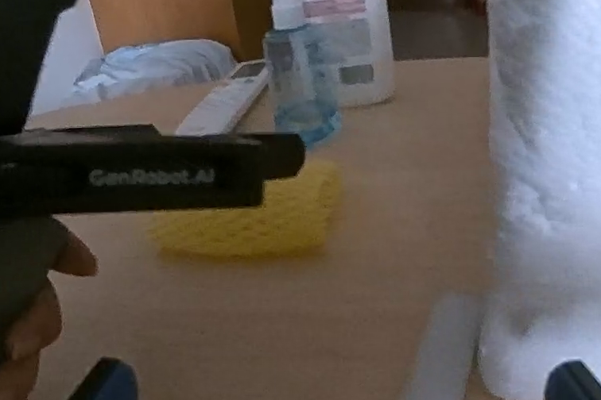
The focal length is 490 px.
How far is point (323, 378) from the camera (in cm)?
18.9
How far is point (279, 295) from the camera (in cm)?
23.3
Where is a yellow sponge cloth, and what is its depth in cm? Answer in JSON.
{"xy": [292, 221], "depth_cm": 25.1}
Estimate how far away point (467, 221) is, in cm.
25.8
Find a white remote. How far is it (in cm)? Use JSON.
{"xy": [222, 110], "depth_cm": 39.2}
